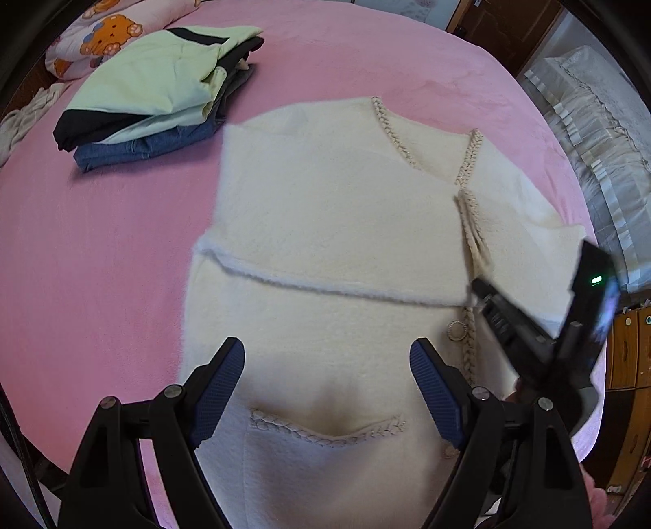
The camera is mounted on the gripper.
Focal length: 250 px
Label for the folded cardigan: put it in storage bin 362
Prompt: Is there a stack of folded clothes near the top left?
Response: Yes, there is.

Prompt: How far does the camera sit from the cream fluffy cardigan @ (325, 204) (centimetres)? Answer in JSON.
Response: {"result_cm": 26.4}

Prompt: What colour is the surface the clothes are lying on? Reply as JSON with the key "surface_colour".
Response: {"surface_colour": "pink"}

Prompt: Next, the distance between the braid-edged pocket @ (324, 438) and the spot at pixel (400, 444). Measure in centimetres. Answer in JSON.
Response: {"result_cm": 9.0}

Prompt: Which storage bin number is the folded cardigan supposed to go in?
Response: The folded cardigan should go in storage bin 362.

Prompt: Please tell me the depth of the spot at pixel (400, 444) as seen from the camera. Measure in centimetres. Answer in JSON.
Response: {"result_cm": 21.9}

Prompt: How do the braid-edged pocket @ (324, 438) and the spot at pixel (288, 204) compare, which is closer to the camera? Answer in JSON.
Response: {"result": "braid-edged pocket @ (324, 438)"}

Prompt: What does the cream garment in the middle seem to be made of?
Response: Soft, fleecy fabric

